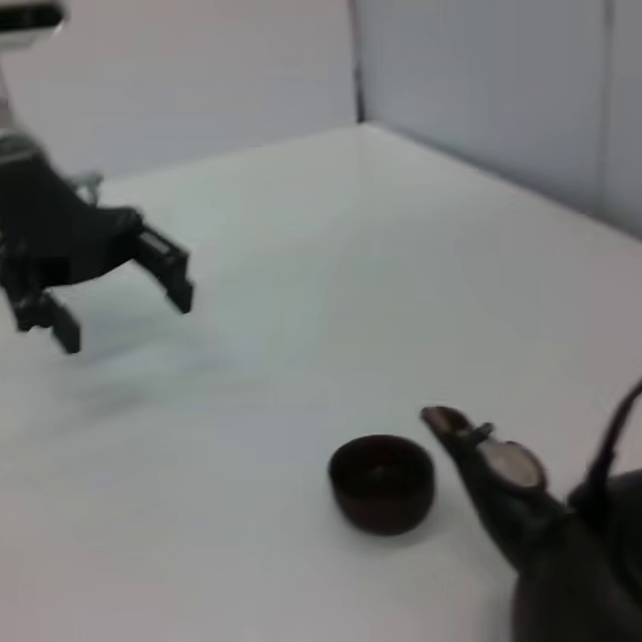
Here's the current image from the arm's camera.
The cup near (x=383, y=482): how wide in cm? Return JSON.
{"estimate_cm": 5.0}
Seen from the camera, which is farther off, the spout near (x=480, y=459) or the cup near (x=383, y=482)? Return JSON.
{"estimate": "cup"}
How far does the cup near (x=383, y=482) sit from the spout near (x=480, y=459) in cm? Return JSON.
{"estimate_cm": 13.1}
